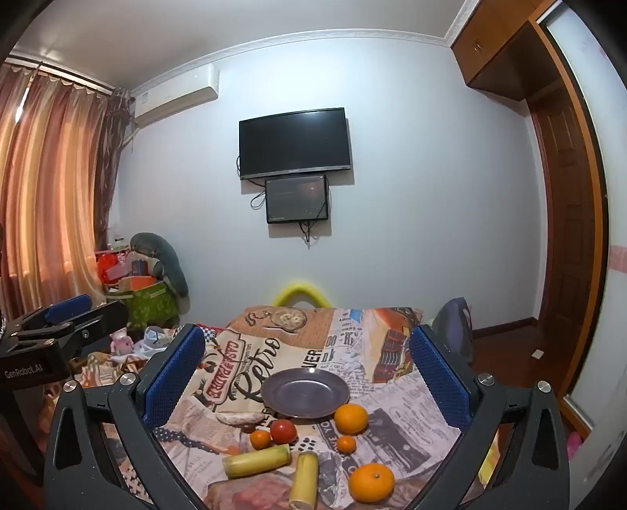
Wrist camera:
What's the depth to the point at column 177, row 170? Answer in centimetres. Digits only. 162.6
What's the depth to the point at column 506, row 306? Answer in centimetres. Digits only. 146.8
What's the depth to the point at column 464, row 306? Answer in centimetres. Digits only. 134.0
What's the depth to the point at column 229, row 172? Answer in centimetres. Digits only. 158.3
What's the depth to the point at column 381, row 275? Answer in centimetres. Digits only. 155.9
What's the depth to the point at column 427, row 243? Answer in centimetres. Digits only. 148.6
